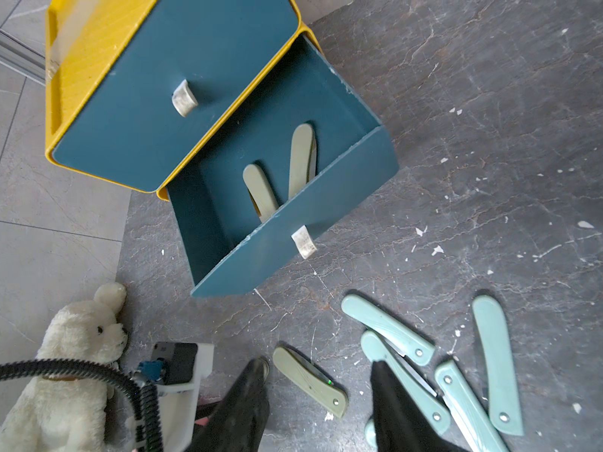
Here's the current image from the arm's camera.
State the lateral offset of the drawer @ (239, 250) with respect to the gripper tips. 0.058 m left, roughly.
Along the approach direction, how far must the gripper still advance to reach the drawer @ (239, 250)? Around 0.091 m to go.
